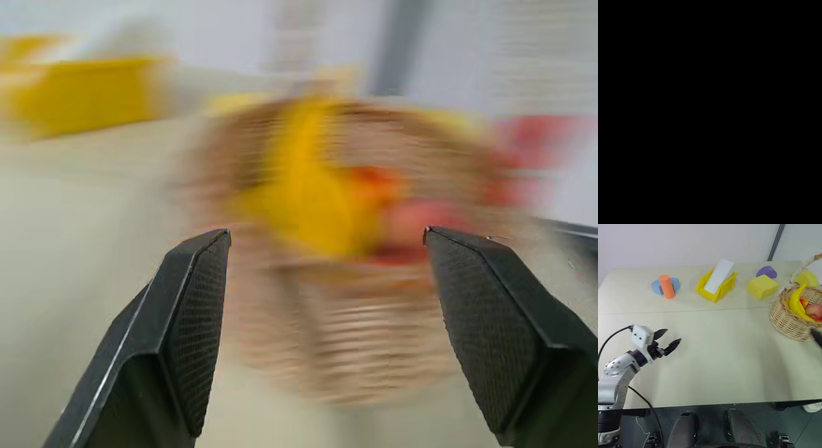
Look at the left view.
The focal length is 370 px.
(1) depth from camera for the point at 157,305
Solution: Depth: 63 millimeters.
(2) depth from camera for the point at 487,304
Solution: Depth: 70 millimeters.
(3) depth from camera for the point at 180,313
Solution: Depth: 63 millimeters.
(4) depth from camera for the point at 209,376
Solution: Depth: 78 millimeters.
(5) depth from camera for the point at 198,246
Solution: Depth: 79 millimeters.
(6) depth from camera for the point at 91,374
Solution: Depth: 55 millimeters.
